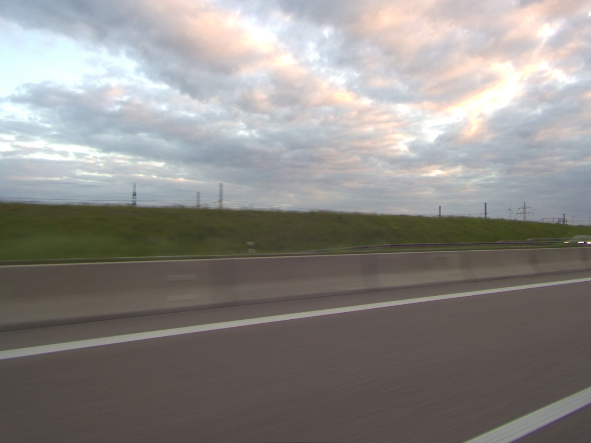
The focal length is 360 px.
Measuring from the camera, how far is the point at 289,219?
35.7 meters

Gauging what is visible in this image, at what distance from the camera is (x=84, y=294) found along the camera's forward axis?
5.60 meters

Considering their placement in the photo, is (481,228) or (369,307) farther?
(481,228)

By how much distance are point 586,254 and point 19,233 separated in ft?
98.9

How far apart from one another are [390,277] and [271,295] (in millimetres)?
3236

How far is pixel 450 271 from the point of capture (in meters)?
9.76

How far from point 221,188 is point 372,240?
80.2 feet

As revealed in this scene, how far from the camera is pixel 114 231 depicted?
26.4 meters

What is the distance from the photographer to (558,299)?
8132 mm

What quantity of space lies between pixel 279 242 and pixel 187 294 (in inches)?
994

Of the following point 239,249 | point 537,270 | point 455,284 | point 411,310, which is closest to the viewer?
point 411,310

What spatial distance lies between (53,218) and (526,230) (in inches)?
2344

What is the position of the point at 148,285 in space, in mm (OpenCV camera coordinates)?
(-2427, 1020, 6042)

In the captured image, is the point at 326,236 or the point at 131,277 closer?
the point at 131,277

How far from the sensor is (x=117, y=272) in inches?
230

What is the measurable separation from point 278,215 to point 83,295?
3034 centimetres

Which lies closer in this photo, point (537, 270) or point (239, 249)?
point (537, 270)

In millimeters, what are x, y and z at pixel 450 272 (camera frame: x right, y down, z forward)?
(4196, 1338, 9756)

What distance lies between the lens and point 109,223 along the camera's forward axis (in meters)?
27.1

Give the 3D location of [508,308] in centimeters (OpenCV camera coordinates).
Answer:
(438, 172, 738)

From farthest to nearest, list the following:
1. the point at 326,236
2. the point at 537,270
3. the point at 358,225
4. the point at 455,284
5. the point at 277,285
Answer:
the point at 358,225 → the point at 326,236 → the point at 537,270 → the point at 455,284 → the point at 277,285

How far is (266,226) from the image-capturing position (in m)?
33.3

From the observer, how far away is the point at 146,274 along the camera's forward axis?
6.06m
